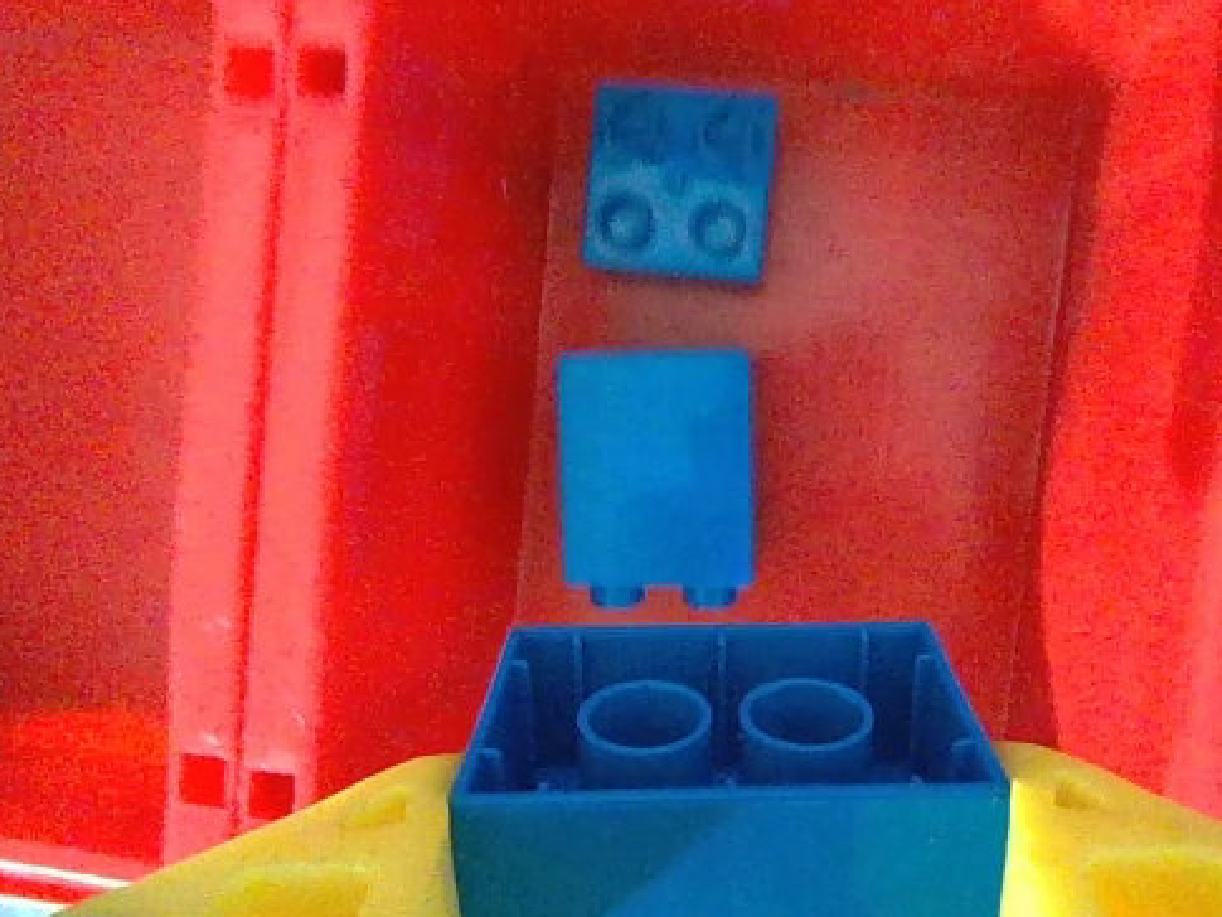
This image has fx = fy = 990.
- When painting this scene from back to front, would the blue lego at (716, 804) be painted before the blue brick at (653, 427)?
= no
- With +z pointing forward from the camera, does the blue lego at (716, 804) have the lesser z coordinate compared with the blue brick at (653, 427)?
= yes
